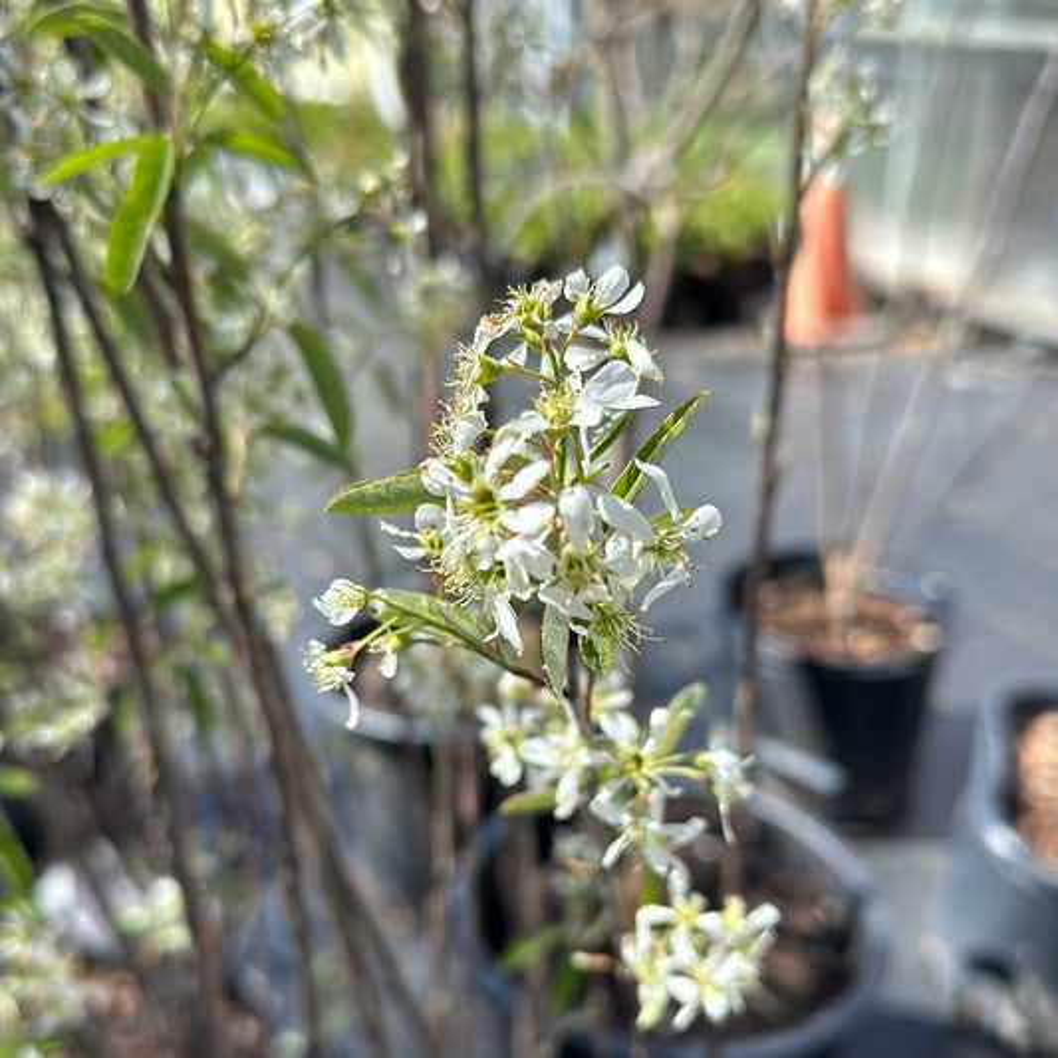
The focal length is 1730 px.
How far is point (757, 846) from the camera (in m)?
1.168
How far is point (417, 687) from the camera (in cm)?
86.7
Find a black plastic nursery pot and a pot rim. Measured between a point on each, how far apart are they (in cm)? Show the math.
Black plastic nursery pot: at (745, 1033), depth: about 105.7 cm
Pot rim: at (820, 1017), depth: about 99.5 cm
Offset across the image: about 4.5 cm
Depth offset = 105.7 - 99.5 = 6.2 cm
Total distance = sqrt(offset across the image^2 + depth offset^2) = sqrt(4.5^2 + 6.2^2) = 7.7 cm
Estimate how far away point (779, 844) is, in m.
1.154
